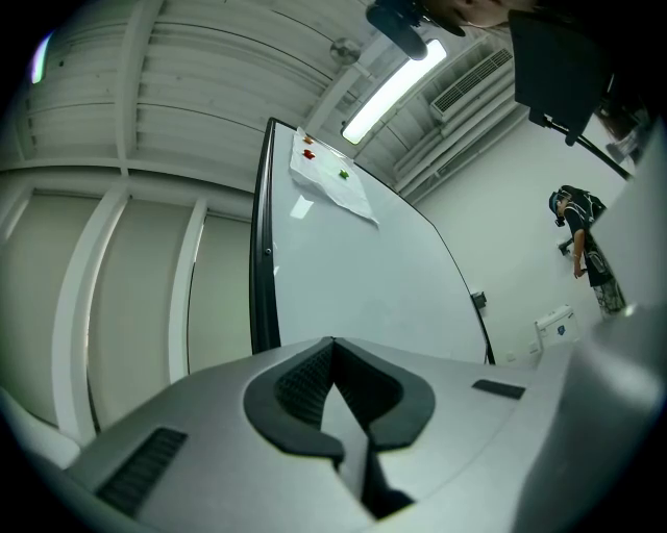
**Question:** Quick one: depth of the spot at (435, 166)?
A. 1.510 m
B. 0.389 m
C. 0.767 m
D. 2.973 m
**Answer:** A. 1.510 m

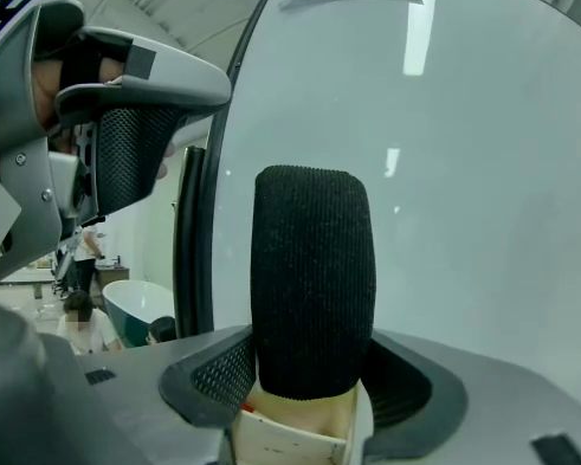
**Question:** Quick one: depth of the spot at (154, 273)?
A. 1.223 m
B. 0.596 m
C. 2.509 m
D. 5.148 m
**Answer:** C. 2.509 m

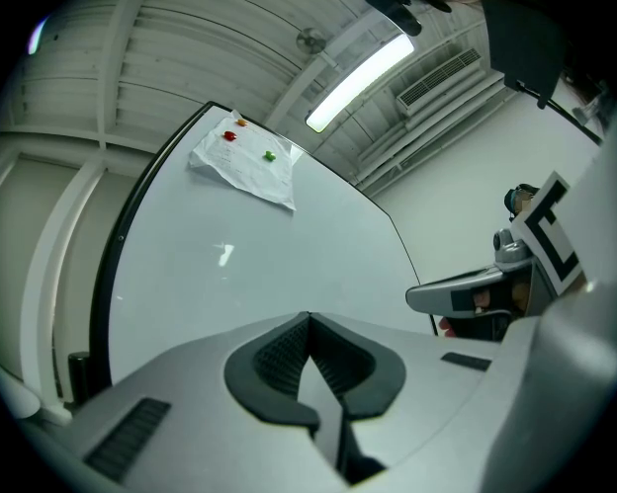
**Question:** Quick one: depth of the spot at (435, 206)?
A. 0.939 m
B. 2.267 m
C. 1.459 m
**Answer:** C. 1.459 m

